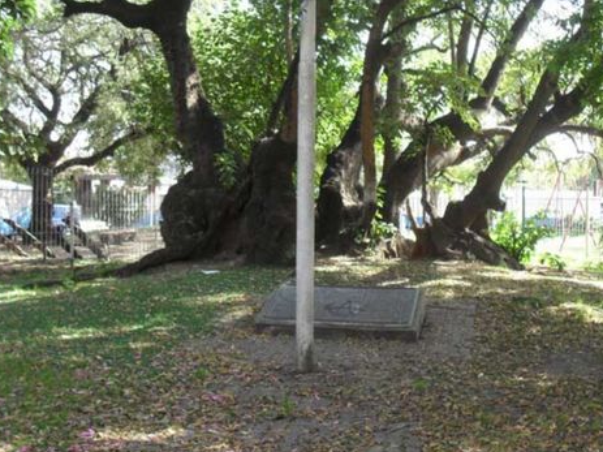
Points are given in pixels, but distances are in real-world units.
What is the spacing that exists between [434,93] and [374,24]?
7.74 feet

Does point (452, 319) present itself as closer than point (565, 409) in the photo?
No

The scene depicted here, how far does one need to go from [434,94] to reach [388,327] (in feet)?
21.9

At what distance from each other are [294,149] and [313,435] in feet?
30.8

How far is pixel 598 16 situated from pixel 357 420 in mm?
5909

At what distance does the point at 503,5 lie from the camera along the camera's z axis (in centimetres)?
1342

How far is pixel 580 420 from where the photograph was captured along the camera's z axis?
239 inches

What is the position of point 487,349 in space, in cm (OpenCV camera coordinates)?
(197, 131, 853)

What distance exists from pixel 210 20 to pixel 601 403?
709 inches

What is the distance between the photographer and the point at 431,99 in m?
14.7

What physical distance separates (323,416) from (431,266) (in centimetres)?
834

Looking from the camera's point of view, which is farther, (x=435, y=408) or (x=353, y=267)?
(x=353, y=267)

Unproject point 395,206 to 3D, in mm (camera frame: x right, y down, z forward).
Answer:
(1975, -411, 16993)

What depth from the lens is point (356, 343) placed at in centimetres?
880

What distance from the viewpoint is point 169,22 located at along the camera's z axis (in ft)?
52.3

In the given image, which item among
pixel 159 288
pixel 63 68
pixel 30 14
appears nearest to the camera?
pixel 30 14

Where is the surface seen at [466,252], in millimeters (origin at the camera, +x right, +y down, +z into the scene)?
(3358, 529, 16349)

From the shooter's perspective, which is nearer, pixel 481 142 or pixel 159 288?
pixel 159 288

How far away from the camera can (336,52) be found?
1297cm

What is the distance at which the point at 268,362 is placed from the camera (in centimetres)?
805

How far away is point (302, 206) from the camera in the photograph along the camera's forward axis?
7452mm

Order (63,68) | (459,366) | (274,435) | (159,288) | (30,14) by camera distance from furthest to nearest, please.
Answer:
(63,68), (159,288), (30,14), (459,366), (274,435)

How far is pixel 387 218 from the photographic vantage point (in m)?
16.9
